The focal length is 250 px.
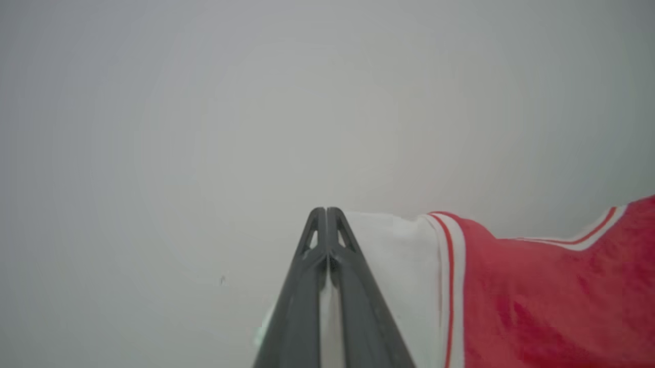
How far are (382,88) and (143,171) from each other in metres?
0.30

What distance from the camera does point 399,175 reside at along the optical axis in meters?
0.31

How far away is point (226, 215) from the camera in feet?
0.95

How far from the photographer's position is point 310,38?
30.2 centimetres

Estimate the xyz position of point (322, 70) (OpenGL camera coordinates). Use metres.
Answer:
(-0.004, 0.129, -0.303)

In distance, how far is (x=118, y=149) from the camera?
0.908 ft

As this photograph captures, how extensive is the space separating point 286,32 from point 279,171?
16.8 cm

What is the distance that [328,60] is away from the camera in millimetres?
304

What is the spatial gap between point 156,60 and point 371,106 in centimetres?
25.6

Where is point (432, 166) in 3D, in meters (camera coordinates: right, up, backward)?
(0.135, 0.012, -0.316)

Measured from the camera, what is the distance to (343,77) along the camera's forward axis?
305mm

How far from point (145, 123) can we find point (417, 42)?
340 millimetres

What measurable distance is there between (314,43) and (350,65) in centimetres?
5.1

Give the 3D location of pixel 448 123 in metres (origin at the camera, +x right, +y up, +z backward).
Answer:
(0.155, 0.067, -0.315)

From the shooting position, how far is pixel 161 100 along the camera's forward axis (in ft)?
0.93

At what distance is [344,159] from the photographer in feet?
1.00

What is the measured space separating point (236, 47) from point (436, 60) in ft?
0.81

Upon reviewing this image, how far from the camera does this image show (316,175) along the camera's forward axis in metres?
0.30
